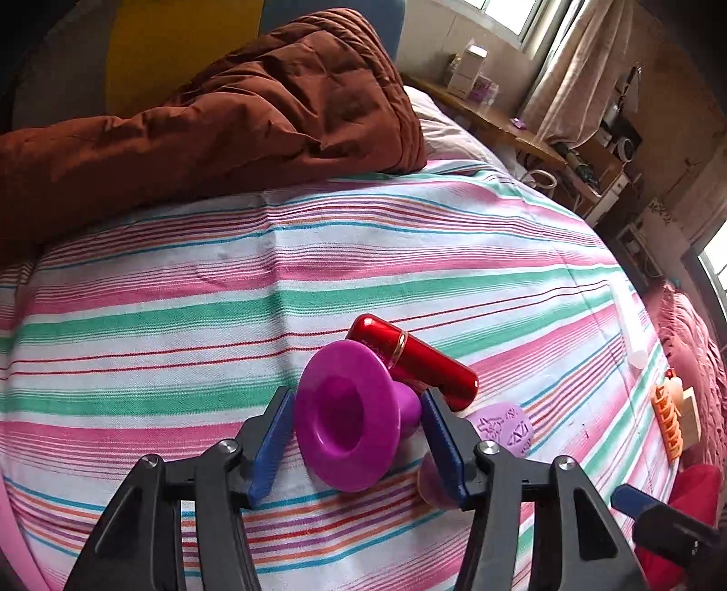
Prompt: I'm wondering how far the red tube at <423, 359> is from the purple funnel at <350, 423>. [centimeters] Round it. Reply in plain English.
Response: Measured in 3D, the distance from the purple funnel at <350, 423> to the red tube at <423, 359> is 5 centimetres.

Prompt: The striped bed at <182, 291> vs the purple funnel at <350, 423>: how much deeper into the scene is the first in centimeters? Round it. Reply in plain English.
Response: With the purple funnel at <350, 423> set to zero depth, the striped bed at <182, 291> sits at 3 centimetres.

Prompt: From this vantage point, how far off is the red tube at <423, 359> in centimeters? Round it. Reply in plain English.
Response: The red tube at <423, 359> sits 13 centimetres from the camera.

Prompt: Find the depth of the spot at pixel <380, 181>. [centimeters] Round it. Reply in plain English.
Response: In this image, the depth of the spot at pixel <380, 181> is roughly 22 centimetres.

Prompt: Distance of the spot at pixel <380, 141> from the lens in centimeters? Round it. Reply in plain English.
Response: The image puts the spot at pixel <380, 141> at a depth of 21 centimetres.

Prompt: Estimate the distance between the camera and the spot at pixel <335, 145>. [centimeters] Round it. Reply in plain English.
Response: The spot at pixel <335, 145> appears at a camera distance of 19 centimetres.

